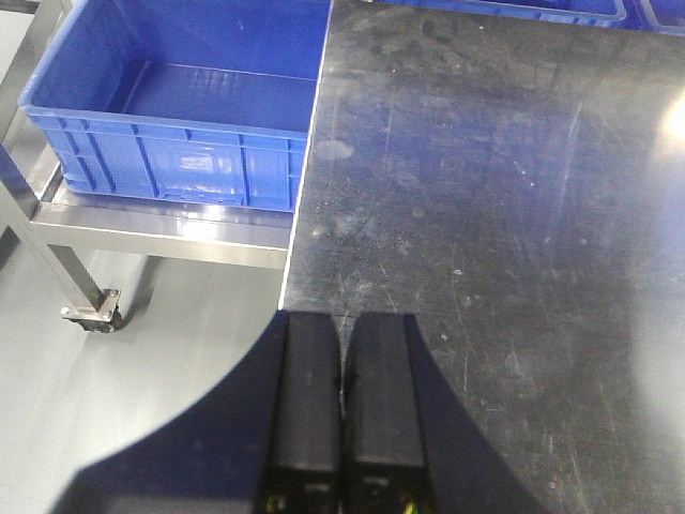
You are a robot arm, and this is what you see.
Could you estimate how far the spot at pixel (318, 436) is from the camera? 8.2 cm from the camera.
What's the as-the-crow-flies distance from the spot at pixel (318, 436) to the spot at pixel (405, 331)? Estimated: 3.4 cm.
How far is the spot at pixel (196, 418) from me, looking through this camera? The camera is 7.9 cm from the spot at pixel (196, 418).
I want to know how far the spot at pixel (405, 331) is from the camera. It's about 10.9 cm away.
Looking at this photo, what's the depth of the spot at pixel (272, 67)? Close to 97.0 cm.
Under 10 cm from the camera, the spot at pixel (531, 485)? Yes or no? no
